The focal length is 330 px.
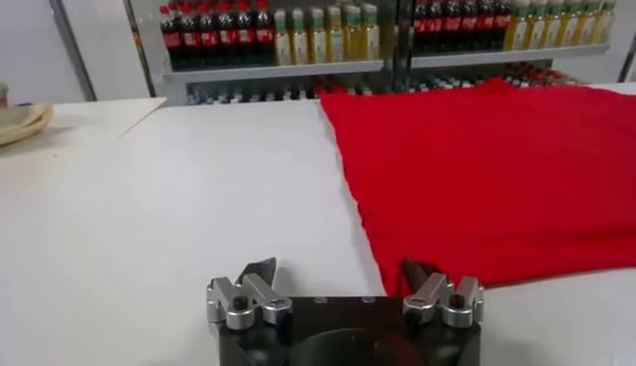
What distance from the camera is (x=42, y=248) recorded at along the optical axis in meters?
0.270

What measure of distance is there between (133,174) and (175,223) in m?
0.131

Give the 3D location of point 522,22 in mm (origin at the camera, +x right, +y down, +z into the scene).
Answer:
(834, -677, 1328)

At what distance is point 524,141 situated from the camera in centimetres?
41.5

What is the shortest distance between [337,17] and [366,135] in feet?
3.366

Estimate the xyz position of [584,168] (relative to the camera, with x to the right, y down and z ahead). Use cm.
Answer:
(29.0, -2.1, 35.3)

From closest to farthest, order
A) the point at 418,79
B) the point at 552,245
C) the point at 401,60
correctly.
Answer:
the point at 552,245, the point at 401,60, the point at 418,79

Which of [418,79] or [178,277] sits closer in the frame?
[178,277]

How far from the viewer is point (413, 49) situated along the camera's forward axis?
135.5 centimetres

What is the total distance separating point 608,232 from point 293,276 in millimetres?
258

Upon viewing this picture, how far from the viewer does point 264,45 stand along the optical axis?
1302 mm

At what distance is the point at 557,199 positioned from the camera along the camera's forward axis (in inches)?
12.02

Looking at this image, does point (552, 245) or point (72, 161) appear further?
point (72, 161)

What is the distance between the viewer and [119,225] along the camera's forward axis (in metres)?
0.295

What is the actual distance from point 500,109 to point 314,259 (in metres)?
0.436

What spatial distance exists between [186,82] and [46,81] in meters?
1.113

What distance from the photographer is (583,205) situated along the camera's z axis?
0.966 feet

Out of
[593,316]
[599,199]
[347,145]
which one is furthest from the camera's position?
[347,145]

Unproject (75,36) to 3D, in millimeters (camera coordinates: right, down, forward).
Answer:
(-1321, -822, 1761)

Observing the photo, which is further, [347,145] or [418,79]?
[418,79]

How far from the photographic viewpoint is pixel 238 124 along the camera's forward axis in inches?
20.25

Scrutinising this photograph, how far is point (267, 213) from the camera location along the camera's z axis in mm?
305

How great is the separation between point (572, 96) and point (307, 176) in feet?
1.669
